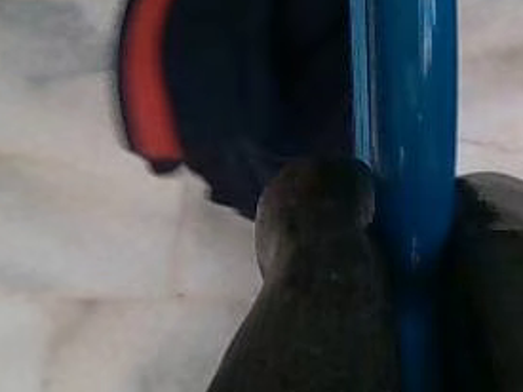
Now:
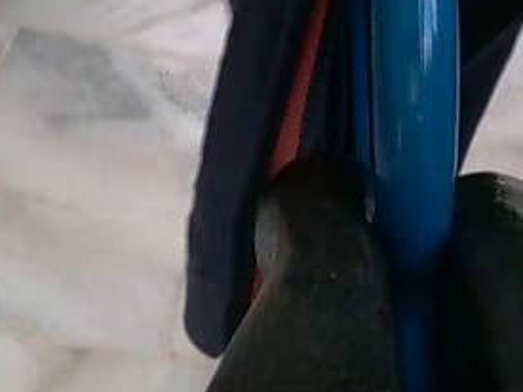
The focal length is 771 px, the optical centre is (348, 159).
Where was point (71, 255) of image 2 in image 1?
[69, 211]
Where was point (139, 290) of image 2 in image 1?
[140, 237]
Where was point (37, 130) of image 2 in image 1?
[19, 92]
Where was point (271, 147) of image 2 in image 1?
moved
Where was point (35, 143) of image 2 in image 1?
[19, 106]
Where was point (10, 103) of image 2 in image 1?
out of view
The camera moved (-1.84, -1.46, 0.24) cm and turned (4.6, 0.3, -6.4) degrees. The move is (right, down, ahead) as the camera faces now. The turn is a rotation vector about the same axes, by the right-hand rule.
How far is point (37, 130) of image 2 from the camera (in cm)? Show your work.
Match in image 1: (19, 92)
Lens distortion: small
Corrected for the turn = (19, 92) rotated by (-4.6, -0.3, 6.4) degrees = (22, 118)
Shift in x = 22 − 37 = -15 px
Pixels from centre = 22 − 348 = -326 px
Depth = (focal length × move right − pixels from centre × move ahead) ÷ shift = (771 × (-1.84) − (-326) × 0.24) ÷ (-15) = (-1418.64 − (-78.24)) ÷ (-15) = -1340.4 ÷ (-15) = 89.4 cm
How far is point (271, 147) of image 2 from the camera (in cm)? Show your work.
Match in image 1: it moved, so can't triangulate
Depth by eye ≈ 12.8 cm
